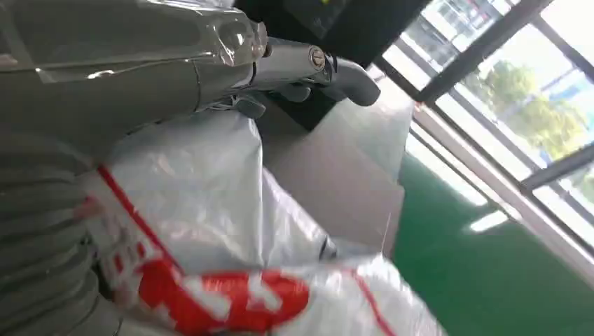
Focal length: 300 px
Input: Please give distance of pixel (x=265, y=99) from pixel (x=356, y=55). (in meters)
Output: 0.113 m.
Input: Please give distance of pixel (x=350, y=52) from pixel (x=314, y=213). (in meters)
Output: 0.153 m.
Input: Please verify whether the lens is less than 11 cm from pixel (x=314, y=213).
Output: No.
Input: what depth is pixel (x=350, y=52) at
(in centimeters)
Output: 28.1 cm.
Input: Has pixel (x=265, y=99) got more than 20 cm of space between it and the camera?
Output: Yes.
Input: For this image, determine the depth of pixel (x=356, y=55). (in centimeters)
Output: 28.1 cm.
